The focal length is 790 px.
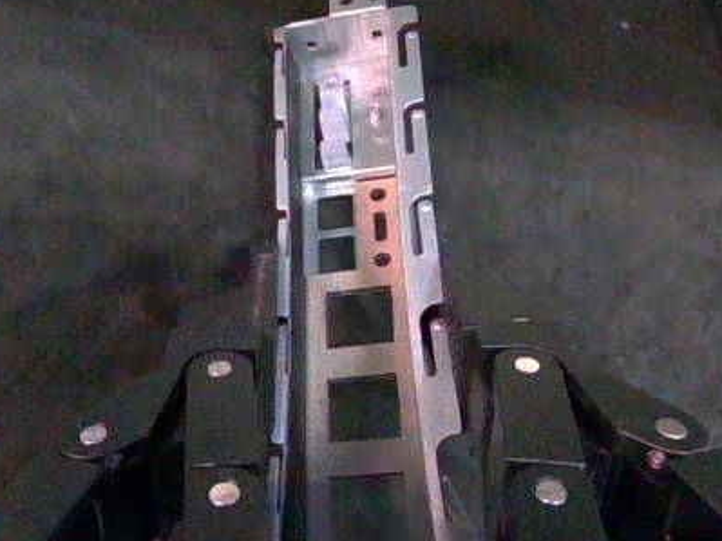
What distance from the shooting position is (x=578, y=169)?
25.3cm

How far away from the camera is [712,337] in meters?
0.258

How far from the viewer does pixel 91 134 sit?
0.576ft

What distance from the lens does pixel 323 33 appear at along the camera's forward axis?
7.62 inches

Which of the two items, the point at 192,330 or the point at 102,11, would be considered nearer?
the point at 192,330

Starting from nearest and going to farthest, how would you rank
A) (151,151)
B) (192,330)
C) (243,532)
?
1. (243,532)
2. (192,330)
3. (151,151)

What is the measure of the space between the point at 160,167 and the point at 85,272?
0.105 ft

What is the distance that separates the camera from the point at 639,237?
257mm

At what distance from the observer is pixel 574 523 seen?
0.094 meters

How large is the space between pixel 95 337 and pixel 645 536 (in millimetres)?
109

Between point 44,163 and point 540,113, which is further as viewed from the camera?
point 540,113

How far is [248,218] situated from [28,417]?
0.225 feet

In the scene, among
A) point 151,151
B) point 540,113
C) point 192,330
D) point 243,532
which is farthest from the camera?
point 540,113

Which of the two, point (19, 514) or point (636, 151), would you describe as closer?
point (19, 514)

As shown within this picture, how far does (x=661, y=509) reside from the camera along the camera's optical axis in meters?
0.108

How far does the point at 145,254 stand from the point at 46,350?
0.101 feet

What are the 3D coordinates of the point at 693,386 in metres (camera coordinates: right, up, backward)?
(0.101, -0.035, -0.247)

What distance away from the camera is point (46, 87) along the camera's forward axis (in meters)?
0.174

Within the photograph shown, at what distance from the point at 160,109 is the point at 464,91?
0.097m

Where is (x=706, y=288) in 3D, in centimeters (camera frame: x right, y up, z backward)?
(11.2, -0.6, -26.5)

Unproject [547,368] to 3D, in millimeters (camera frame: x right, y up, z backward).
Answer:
(28, -15, -122)

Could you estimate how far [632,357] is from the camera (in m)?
0.238

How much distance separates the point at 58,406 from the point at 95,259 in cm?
3.2
